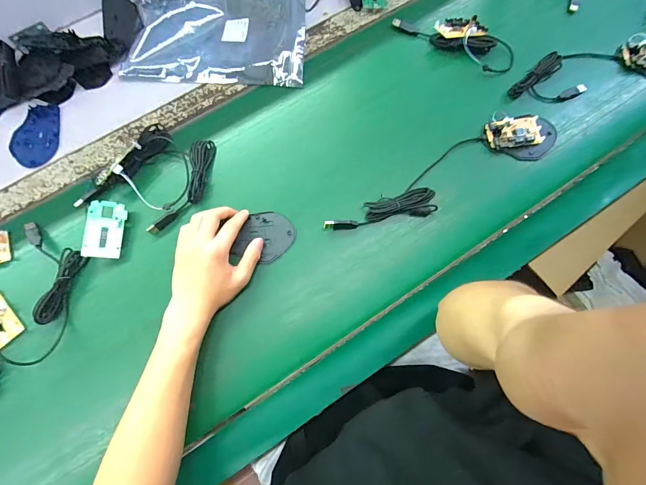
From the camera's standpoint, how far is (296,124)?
52.2cm

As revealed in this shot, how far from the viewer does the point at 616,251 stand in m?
0.794

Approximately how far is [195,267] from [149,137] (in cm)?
22.2

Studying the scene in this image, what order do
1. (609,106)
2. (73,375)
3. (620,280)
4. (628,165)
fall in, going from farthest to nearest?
(620,280) > (609,106) > (628,165) > (73,375)

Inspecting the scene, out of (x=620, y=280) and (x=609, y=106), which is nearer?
(x=609, y=106)

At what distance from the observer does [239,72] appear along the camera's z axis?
0.537 meters

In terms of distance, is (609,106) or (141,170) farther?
(609,106)

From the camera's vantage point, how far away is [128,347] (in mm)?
443

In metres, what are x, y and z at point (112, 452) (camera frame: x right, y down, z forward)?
(-0.216, 0.214, 0.329)

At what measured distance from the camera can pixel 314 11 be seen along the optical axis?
591 mm

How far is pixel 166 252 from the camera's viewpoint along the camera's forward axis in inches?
18.44

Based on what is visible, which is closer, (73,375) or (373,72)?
(73,375)

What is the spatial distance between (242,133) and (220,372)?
35.5 cm

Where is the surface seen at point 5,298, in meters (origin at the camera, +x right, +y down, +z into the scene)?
(-0.442, 0.078, 0.447)

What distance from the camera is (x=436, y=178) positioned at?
0.489 m

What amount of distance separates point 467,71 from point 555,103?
0.552ft

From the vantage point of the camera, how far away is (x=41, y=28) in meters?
0.562

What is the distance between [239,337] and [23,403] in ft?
0.981

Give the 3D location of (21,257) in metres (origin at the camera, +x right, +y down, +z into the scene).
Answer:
(-0.438, 0.022, 0.467)

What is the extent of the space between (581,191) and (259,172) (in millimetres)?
487

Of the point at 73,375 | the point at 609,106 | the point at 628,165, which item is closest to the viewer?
the point at 73,375

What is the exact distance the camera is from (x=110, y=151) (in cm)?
50.8

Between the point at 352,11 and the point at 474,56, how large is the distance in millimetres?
231
